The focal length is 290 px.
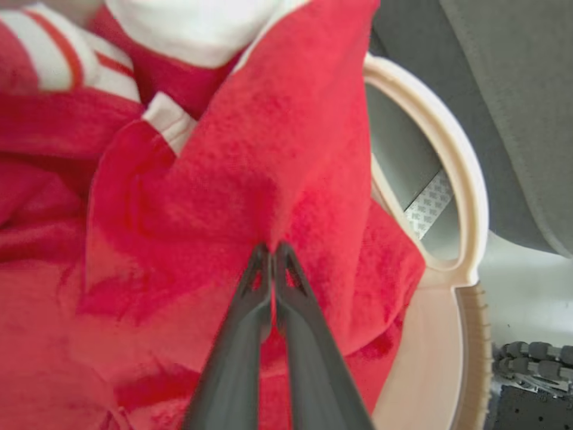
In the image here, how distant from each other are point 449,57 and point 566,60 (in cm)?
7.8

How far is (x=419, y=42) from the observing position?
261mm

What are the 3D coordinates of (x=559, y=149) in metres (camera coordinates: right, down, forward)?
(0.214, -0.052, 0.236)

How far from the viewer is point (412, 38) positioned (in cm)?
26.3

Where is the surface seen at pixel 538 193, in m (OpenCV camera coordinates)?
(0.220, -0.019, 0.263)

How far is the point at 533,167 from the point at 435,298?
19.7 centimetres

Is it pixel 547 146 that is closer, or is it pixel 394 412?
pixel 394 412

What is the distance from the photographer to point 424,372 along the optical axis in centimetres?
14.0

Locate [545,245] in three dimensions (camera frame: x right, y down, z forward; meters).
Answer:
(0.257, 0.030, 0.295)

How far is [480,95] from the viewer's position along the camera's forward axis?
0.252 metres

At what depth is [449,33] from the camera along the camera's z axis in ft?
0.799

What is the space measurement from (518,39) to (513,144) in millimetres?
81

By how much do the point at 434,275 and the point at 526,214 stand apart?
21.7 centimetres

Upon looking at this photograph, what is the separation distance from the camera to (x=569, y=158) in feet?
0.771

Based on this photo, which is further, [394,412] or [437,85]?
[437,85]

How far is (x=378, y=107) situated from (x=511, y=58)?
132mm

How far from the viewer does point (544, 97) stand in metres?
0.225

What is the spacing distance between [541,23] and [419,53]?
85mm

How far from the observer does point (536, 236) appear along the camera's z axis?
292 millimetres

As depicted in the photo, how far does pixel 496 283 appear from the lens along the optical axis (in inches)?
17.87
